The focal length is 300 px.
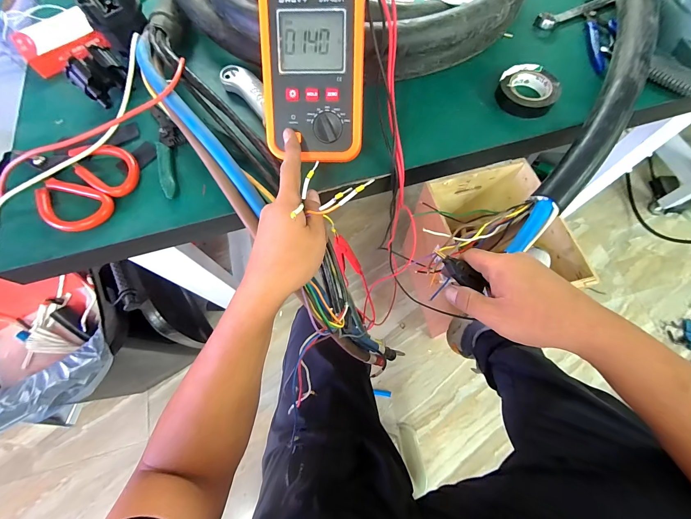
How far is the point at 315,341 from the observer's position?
347mm

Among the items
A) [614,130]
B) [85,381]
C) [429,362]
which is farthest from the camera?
[429,362]

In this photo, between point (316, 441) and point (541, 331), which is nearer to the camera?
point (541, 331)

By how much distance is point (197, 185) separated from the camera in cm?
35.7

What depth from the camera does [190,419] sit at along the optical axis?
0.264 m

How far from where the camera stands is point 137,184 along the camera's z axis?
358mm

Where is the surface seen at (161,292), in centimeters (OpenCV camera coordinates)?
(-43.3, 7.7, 69.7)

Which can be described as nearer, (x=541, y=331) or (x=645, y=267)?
(x=541, y=331)

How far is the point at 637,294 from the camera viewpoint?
1.168 metres

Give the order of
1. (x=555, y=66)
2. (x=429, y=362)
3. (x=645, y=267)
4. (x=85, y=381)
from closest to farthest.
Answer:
(x=555, y=66) < (x=85, y=381) < (x=429, y=362) < (x=645, y=267)

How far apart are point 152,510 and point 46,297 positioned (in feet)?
2.618

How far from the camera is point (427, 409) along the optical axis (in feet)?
3.354

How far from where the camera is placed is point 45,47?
1.410ft

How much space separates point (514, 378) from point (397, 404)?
2.243 ft

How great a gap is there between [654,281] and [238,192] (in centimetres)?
160.5

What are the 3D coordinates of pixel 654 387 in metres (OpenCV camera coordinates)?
(0.216, 0.089, 0.207)

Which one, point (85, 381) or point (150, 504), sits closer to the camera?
point (150, 504)

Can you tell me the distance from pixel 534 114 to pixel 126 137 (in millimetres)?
538

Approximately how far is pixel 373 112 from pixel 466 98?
14.4 cm

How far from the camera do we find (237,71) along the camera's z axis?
406mm

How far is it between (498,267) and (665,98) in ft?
1.263

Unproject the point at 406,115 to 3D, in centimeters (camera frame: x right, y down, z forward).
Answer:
(7.8, -18.5, 38.3)

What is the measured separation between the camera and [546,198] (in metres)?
0.346
